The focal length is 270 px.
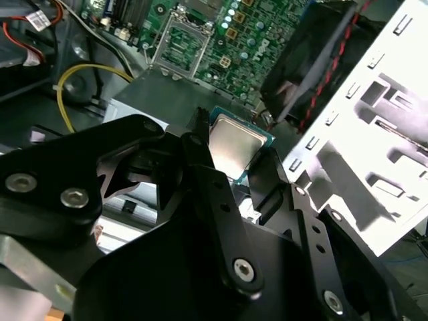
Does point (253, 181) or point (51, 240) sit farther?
point (253, 181)

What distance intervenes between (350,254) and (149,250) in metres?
0.08

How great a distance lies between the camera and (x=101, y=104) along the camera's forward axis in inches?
14.03

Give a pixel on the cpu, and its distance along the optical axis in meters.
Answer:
[234,142], 0.152 meters

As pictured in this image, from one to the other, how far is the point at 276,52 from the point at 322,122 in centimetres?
15.9

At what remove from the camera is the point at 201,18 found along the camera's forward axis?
0.964ft

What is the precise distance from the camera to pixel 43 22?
0.781 ft

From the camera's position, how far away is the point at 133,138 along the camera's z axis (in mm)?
97

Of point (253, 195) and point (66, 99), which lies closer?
point (253, 195)

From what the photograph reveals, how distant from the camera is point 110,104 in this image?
199 millimetres

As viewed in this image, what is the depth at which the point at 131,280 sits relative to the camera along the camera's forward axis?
57 millimetres

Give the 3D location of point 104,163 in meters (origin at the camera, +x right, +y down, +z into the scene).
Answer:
(-0.035, 0.001, 0.084)

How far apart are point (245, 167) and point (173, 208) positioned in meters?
0.07

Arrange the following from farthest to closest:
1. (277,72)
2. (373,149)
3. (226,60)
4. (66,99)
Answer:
(373,149)
(66,99)
(226,60)
(277,72)

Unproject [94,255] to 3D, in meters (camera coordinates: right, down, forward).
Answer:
(-0.030, 0.025, 0.066)

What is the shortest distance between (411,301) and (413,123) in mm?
359

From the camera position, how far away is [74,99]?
0.35 meters

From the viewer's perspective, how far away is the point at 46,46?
31.4 cm
